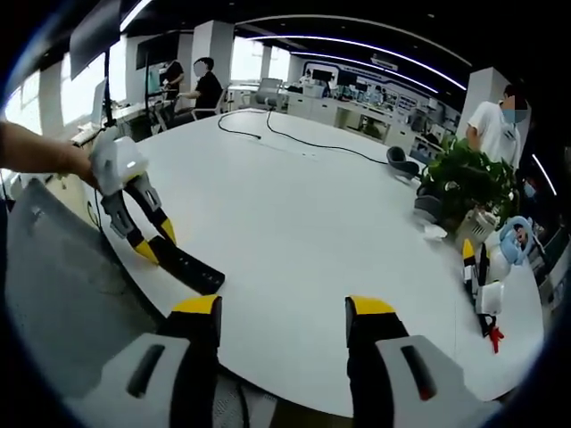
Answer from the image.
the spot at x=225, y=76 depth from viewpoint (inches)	144.1
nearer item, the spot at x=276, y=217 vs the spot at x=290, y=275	spot at x=290, y=275
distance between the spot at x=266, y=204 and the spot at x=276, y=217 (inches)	1.7
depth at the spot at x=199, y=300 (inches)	3.7
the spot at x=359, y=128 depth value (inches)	153.4
